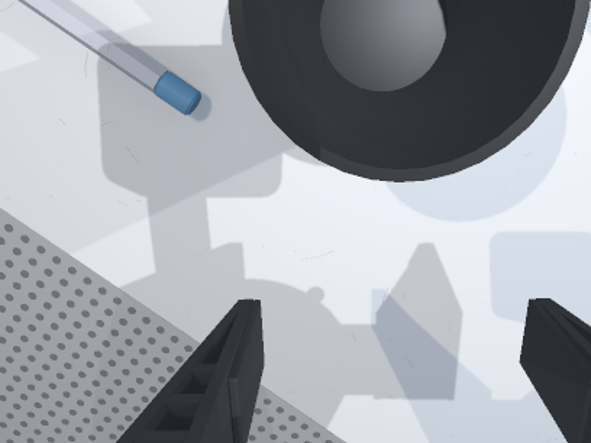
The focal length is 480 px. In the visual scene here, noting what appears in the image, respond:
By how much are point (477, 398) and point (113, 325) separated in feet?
3.100

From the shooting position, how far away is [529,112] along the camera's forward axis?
0.333 ft

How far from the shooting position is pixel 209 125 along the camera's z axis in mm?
196

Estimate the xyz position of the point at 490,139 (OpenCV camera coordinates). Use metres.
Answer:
(0.044, -0.018, 0.105)

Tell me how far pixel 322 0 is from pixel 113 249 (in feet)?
0.443

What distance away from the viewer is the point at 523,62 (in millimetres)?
112

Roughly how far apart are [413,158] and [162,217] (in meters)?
0.129

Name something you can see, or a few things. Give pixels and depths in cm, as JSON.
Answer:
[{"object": "pencil", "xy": [96, 36], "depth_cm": 18.0}, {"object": "cup", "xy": [406, 60], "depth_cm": 17.5}]

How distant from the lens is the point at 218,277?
0.218m

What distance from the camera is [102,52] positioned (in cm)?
18.2

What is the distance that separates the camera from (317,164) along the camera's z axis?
7.72 inches

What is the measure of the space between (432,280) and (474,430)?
87 millimetres

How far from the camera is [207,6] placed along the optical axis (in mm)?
181

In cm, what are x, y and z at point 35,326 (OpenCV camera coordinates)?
(-54.0, 22.0, 106.0)

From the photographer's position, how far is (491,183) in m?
0.190
